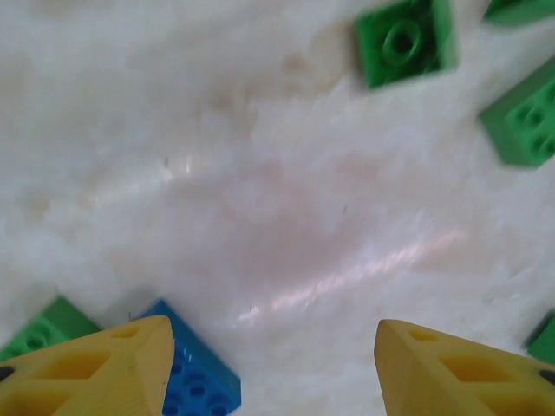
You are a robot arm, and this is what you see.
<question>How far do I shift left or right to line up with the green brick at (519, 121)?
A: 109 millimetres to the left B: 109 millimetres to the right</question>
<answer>B</answer>
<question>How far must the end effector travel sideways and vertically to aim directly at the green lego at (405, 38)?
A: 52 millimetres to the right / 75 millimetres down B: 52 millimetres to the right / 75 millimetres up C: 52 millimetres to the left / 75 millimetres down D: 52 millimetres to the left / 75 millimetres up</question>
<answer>B</answer>
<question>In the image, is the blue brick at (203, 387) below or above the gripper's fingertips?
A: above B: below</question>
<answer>B</answer>
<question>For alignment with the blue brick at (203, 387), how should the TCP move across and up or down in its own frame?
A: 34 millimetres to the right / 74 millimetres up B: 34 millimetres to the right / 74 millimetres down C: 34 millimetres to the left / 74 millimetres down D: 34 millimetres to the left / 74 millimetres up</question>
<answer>C</answer>
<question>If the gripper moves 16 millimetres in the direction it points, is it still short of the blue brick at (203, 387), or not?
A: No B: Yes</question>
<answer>B</answer>
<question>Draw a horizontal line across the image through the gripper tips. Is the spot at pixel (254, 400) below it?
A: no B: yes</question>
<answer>B</answer>
